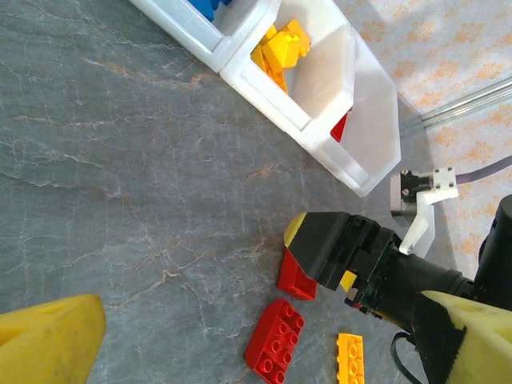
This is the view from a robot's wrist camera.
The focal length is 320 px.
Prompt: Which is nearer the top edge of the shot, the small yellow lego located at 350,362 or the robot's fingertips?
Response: the robot's fingertips

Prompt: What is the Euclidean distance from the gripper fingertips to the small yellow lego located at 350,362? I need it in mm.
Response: approx. 287 millimeters

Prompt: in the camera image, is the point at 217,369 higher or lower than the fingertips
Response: lower

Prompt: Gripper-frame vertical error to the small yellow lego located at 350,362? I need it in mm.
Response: down by 226 millimeters

